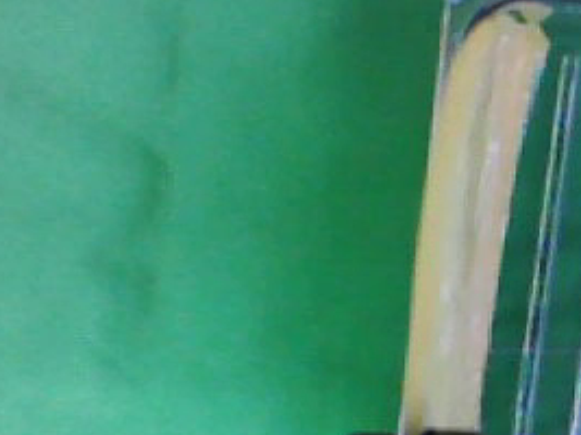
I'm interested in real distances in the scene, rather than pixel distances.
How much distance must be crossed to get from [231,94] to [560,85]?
58 millimetres

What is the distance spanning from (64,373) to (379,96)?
7.7cm

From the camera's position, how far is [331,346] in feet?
0.657

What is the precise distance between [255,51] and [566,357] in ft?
0.266

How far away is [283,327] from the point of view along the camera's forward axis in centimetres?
20.0

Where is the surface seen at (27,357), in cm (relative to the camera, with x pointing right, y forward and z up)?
(-4.8, 20.2, -2.6)

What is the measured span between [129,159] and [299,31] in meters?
0.038

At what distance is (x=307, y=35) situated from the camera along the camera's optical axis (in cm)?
18.8

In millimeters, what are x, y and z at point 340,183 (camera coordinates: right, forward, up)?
(9, 194, 6)

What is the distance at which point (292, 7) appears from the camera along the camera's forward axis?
18.7 centimetres

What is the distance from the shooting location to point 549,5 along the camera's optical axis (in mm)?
186

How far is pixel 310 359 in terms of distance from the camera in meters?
0.201

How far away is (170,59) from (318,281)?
48 millimetres

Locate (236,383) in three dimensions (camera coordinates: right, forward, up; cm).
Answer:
(-1.0, 20.2, -3.1)

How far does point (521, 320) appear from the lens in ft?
0.649

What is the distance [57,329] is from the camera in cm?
20.1

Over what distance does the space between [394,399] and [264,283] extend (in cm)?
3.3

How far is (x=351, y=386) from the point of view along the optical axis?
7.95 inches
